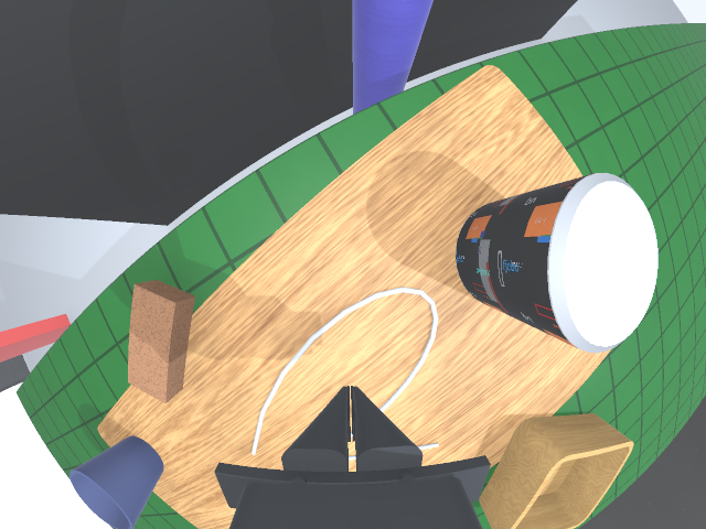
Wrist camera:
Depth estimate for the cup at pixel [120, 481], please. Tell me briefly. 14.3 centimetres.
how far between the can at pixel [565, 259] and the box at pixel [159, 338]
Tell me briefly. About 22.7 centimetres apart.
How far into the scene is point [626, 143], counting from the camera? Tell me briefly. Approximately 18.5 centimetres.
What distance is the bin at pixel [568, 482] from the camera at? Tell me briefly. The depth is 19.8 centimetres.
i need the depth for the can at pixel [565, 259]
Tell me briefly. That's 8.3 centimetres.
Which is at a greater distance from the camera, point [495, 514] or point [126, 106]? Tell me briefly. The more distant is point [126, 106].
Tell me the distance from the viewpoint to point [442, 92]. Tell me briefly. I'd estimate 18.5 centimetres.
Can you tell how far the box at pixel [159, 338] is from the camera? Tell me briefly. Close to 16.8 centimetres.
